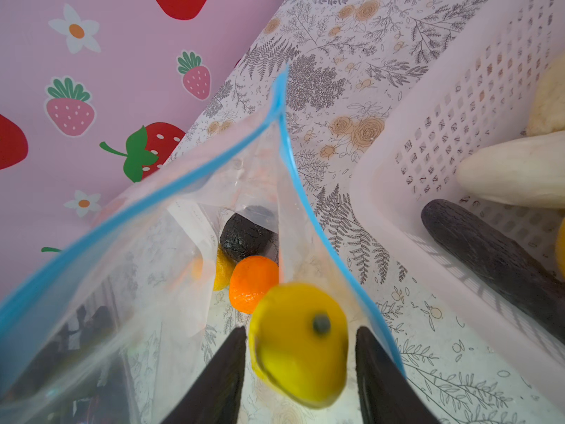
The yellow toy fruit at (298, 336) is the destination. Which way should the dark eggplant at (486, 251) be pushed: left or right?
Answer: left
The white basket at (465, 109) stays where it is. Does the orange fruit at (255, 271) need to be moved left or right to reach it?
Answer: right
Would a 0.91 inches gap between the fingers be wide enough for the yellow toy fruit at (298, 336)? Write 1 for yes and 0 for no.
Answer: 0
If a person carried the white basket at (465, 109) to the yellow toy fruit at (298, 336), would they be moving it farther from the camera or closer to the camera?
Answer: closer
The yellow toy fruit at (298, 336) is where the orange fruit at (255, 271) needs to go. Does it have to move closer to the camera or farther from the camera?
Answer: closer
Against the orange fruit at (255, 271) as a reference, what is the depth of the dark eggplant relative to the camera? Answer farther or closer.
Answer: closer
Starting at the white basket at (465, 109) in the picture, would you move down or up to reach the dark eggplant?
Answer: down
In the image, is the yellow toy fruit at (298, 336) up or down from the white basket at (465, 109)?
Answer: down
